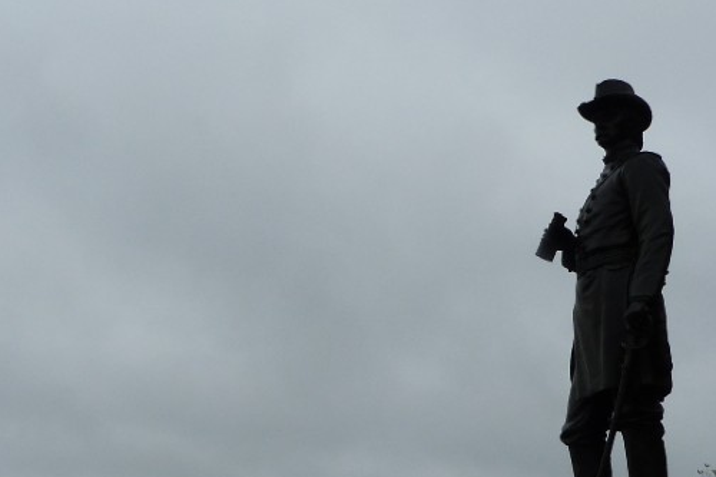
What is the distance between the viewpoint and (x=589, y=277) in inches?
302

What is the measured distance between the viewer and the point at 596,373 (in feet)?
23.9

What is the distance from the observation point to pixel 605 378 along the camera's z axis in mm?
7188

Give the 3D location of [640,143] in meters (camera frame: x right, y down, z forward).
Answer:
(2.00, -0.67, 7.98)

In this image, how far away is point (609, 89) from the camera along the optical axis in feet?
25.9

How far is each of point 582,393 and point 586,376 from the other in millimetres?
123

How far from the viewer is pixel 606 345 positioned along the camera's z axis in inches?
285

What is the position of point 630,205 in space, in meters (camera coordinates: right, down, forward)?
(1.81, -0.22, 7.49)

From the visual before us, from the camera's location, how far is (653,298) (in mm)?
7188

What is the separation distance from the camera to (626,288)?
24.3ft

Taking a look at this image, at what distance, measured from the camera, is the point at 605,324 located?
287 inches

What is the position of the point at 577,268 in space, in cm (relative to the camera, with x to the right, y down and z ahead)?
(153, 21, 784)

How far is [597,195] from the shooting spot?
7.76 meters
